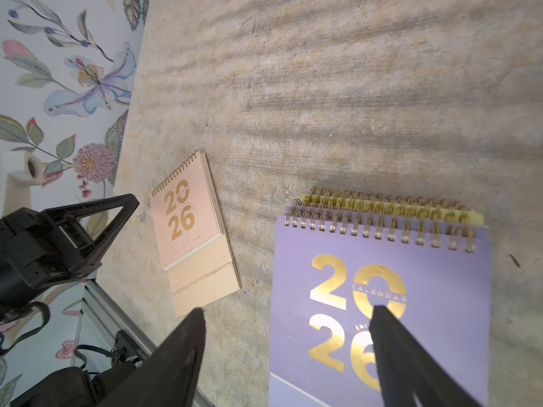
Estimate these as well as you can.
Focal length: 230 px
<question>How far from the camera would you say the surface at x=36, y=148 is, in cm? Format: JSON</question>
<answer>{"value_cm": 49.6}</answer>
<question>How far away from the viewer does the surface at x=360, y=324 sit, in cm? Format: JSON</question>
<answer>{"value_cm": 16.4}</answer>
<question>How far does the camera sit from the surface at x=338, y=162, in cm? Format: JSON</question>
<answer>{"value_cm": 24.8}</answer>
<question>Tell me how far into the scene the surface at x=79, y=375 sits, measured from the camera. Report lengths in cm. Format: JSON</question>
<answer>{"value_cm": 36.1}</answer>
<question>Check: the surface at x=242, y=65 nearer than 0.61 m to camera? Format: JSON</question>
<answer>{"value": true}</answer>
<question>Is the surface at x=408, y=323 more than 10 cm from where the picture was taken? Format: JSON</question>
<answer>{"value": true}</answer>
